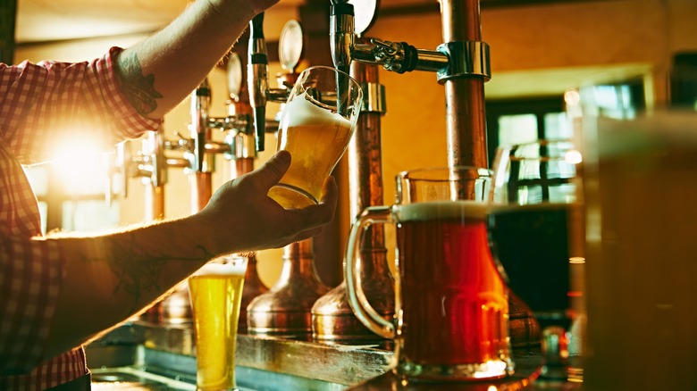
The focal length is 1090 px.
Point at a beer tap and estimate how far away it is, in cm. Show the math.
Pixel: (297, 256)
Opposite edges: (286, 336), (291, 20)
Span in pixels = sqrt((291 - 286)**2 + (336 - 20)**2) = 316 px
True span ~ 43.7 cm
Distance = focal length * true span / span in pixels = 1090 * 43.7 / 316 = 150.7 cm
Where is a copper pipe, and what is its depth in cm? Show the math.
Pixel: (373, 249)
Opposite edges: (352, 340), (373, 64)
Span in pixels = sqrt((373 - 352)**2 + (340 - 64)**2) = 277 px
True span ~ 33.8 cm
Distance = focal length * true span / span in pixels = 1090 * 33.8 / 277 = 133.0 cm
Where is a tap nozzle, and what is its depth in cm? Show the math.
Pixel: (257, 77)
Opposite edges: (257, 16), (259, 150)
Span in pixels = sqrt((259 - 257)**2 + (150 - 16)**2) = 134 px
True span ~ 17.0 cm
Distance = focal length * true span / span in pixels = 1090 * 17.0 / 134 = 138.3 cm
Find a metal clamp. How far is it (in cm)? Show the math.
Pixel: (465, 60)
Opposite edges: (436, 72), (488, 58)
Span in pixels = sqrt((488 - 436)**2 + (72 - 58)**2) = 54 px
True span ~ 5.7 cm
Distance = focal length * true span / span in pixels = 1090 * 5.7 / 54 = 115.1 cm
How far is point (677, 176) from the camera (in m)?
0.798
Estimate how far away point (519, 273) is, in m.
0.881
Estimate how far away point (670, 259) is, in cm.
80.0
